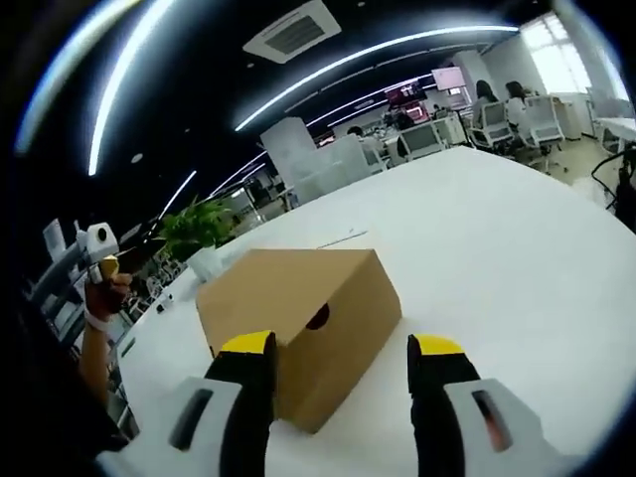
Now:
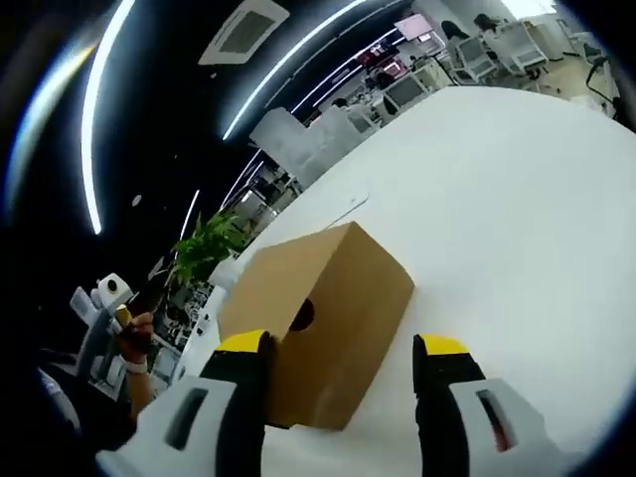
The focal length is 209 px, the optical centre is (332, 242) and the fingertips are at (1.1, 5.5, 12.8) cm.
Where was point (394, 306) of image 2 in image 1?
[384, 328]
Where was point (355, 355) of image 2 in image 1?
[342, 365]
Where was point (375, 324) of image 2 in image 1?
[364, 340]
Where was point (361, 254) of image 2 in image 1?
[373, 278]
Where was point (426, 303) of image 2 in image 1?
[410, 332]
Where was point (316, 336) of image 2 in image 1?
[313, 344]
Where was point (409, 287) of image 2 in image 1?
[398, 316]
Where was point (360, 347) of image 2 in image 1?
[351, 357]
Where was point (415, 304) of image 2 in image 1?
[400, 331]
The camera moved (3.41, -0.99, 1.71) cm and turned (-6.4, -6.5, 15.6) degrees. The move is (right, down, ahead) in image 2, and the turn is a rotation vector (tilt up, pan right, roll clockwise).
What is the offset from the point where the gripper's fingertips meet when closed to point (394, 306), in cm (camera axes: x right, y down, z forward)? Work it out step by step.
Same point in image 1: (384, 328)
Lens distortion: too large to triangulate
Depth ≈ 15.9 cm
Right of the camera ≈ 5.0 cm
Down from the camera ≈ 5.2 cm
Offset = (right, down, depth) - fingertips = (5.0, 5.2, 15.9) - (1.1, 5.5, 12.8) = (3.9, -0.3, 3.1) cm
Between the fingers? no
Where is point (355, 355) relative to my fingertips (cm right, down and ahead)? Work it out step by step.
Same point in image 1: (342, 365)
Lens distortion: too large to triangulate
Depth ≈ 13.4 cm
Right of the camera ≈ 1.6 cm
Down from the camera ≈ 8.1 cm
Offset = (right, down, depth) - fingertips = (1.6, 8.1, 13.4) - (1.1, 5.5, 12.8) = (0.5, 2.6, 0.6) cm
Between the fingers? no
